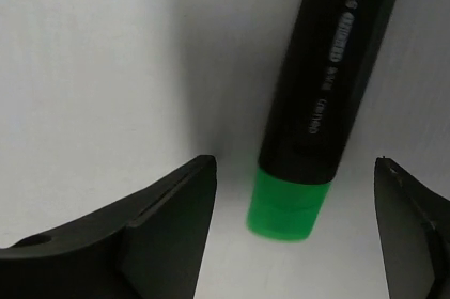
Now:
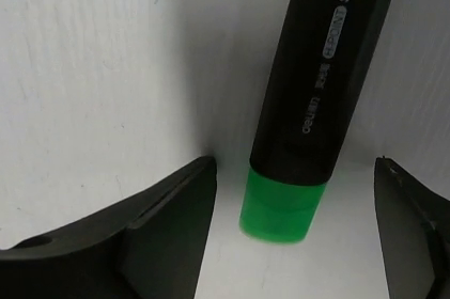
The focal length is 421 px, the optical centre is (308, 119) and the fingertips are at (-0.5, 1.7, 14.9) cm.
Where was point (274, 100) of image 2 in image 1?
[282, 102]
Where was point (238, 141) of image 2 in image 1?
[246, 142]
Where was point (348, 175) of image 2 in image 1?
[351, 174]
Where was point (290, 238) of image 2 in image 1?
[294, 236]
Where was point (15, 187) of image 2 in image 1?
[25, 191]
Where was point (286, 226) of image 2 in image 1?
[292, 225]
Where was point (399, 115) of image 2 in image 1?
[399, 116]
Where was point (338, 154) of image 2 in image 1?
[341, 154]
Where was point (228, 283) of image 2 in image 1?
[233, 282]
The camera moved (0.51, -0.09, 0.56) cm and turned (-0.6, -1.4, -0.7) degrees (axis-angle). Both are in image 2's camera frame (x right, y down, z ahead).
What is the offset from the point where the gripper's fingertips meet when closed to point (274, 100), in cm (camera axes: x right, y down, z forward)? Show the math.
In image 1: (282, 102)
Lens distortion: small
Corrected for the turn = (282, 102) rotated by (0.6, 1.4, 0.7) degrees = (293, 97)
Parallax in x = 293 − 274 = 19 px
Pixels from centre = 293 − 308 = -15 px
Depth = (focal length × move right − pixels from centre × move ahead) / parallax = (421 × 0.51 − (-15) × 0.56) / 19 = (214.71 − (-8.4)) / 19 = 223.11 / 19 = 11.7 cm
Right of the camera = (x − centre x) × depth / focal length = (274 − 308) × 11.7 / 421 = -0.9 cm
Down from the camera = (y − centre y) × depth / focal length = (100 − 119) × 11.7 / 421 = -0.5 cm
Offset = (right, down, depth) − fingertips = (-0.9, -0.5, 11.7) − (-0.5, 1.7, 14.9) = (-0.4, -2.2, -3.2) cm
Between the fingers? no
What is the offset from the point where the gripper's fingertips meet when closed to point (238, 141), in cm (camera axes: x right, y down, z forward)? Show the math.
In image 1: (246, 142)
Lens distortion: small
Corrected for the turn = (246, 142) rotated by (0.6, 1.4, 0.7) degrees = (256, 137)
Parallax in x = 256 − 238 = 18 px
Pixels from centre = 256 − 308 = -52 px
Depth = (focal length × move right − pixels from centre × move ahead) / parallax = (421 × 0.51 − (-52) × 0.56) / 18 = (214.71 − (-29.12)) / 18 = 243.83 / 18 = 13.5 cm
Right of the camera = (x − centre x) × depth / focal length = (238 − 308) × 13.5 / 421 = -2.2 cm
Down from the camera = (y − centre y) × depth / focal length = (141 − 119) × 13.5 / 421 = 0.7 cm
Offset = (right, down, depth) − fingertips = (-2.2, 0.7, 13.5) − (-0.5, 1.7, 14.9) = (-1.7, -1.0, -1.4) cm
Between the fingers? maybe
